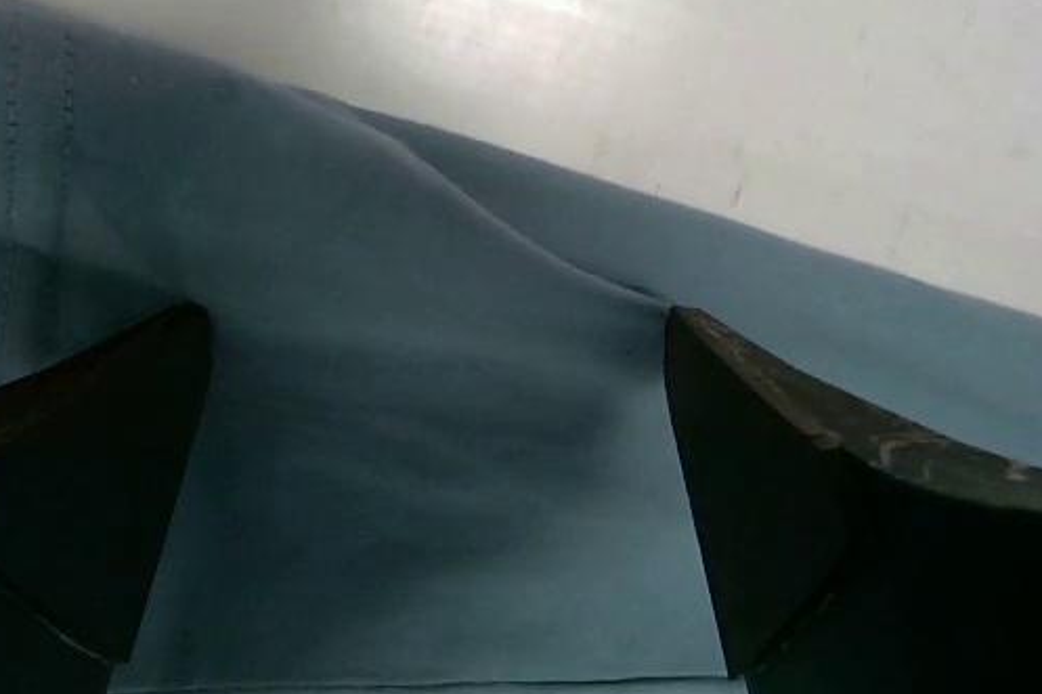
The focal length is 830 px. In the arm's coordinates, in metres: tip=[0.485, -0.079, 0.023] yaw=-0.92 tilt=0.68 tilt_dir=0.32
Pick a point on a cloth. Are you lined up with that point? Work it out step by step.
Cloth: at (430, 523)
Where the gripper would land, going straight down: (424, 315)
Error right in the image ~ 0.001 m
Error up in the image ~ -0.045 m
Image right, in the arm's axes = (cos(yaw), sin(yaw)) = (cos(-0.92), sin(-0.92)) = (0.606, -0.796)
Image up, in the arm's axes = (-sin(yaw), cos(yaw)) = (0.796, 0.606)
Move = error right * image right + error up * image up = 0.001 * (0.606, -0.796) + (-0.045) * (0.796, 0.606) = (-0.035, -0.028) m
Target = tip + move = (0.485, -0.079) + (-0.035, -0.028) = (0.450, -0.107) m
Distance to move = sqrt((-0.035)**2 + (-0.028)**2) = 0.045 m
Lined up (within 0.02 m)? 0.045 >= 0.02, so no
